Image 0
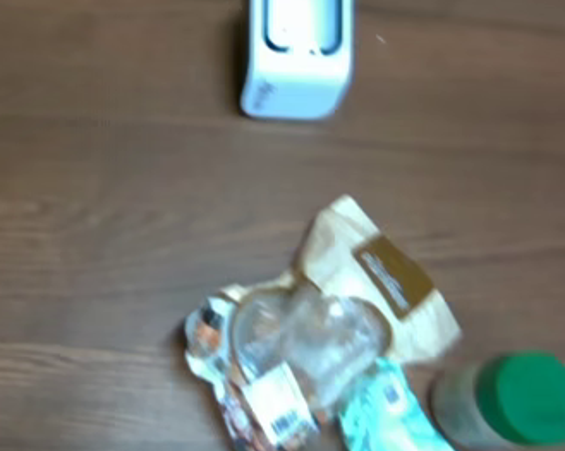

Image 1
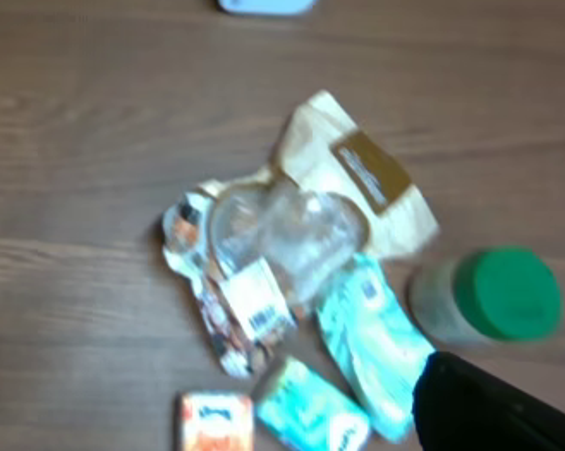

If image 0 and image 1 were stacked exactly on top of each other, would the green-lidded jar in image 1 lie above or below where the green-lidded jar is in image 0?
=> Above.
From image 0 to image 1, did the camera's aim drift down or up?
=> Down.
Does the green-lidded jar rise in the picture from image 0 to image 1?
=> Yes.
